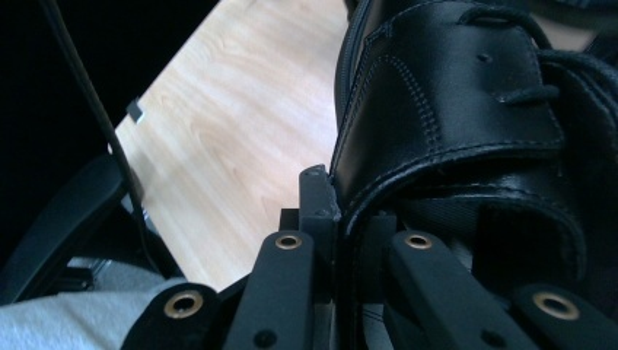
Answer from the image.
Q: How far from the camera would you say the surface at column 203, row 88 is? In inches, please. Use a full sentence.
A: In camera coordinates, the surface at column 203, row 88 has a depth of 18.1in.
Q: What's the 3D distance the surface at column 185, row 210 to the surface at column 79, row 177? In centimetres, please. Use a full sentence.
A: The vector from the surface at column 185, row 210 to the surface at column 79, row 177 has a length of 17.5cm.
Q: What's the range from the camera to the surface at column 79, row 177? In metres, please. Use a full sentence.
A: The distance from the camera to the surface at column 79, row 177 is 0.436m.
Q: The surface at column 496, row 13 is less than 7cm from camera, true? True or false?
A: false
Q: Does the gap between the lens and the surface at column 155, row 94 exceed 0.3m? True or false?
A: true
